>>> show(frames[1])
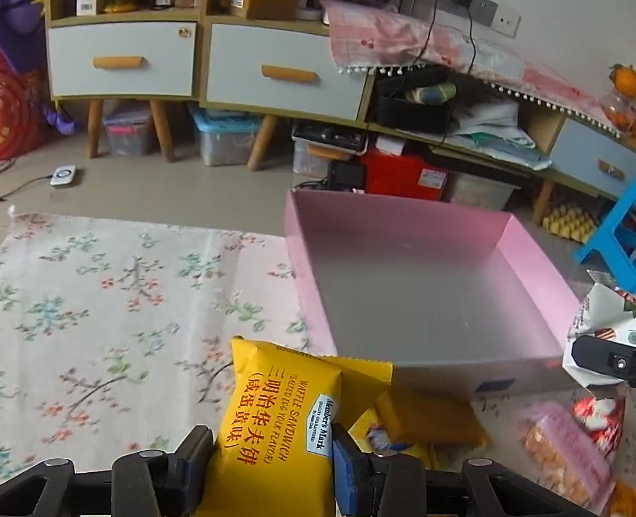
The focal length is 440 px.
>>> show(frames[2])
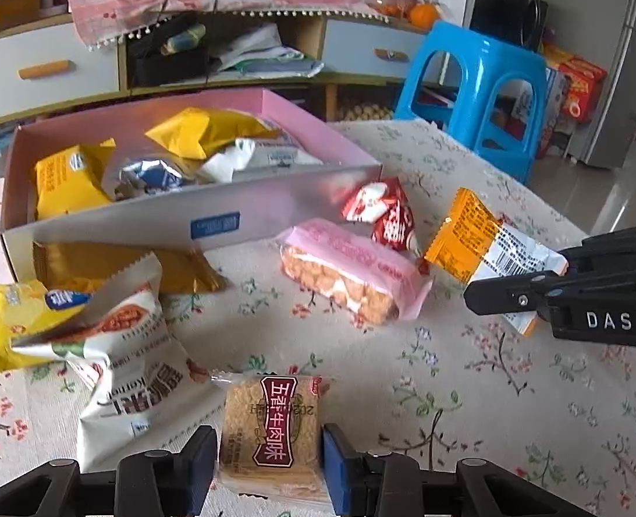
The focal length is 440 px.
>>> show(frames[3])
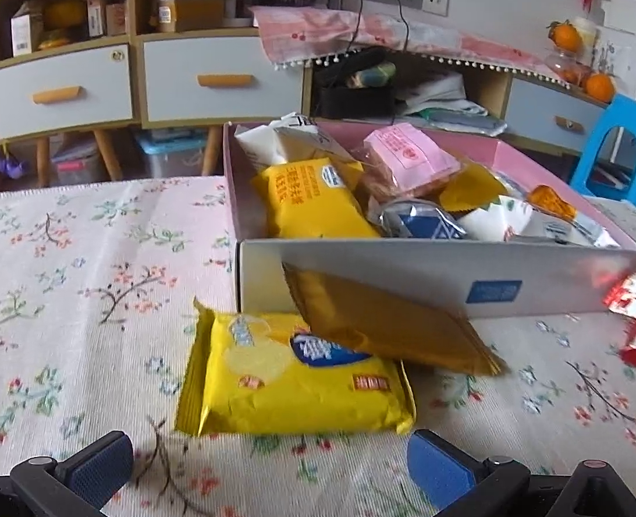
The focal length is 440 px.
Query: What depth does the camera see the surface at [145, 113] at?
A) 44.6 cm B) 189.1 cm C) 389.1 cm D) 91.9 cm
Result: D)
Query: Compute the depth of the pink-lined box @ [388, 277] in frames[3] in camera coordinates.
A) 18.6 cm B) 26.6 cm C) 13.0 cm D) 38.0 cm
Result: A)
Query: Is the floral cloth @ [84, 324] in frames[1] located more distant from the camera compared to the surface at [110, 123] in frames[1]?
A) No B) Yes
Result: A)
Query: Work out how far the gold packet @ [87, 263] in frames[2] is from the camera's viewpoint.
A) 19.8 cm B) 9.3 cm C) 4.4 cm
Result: A)
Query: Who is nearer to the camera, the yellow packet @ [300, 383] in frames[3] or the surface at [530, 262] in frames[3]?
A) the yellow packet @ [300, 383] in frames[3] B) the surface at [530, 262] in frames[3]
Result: A)
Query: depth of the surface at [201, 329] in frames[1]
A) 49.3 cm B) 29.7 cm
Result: B)
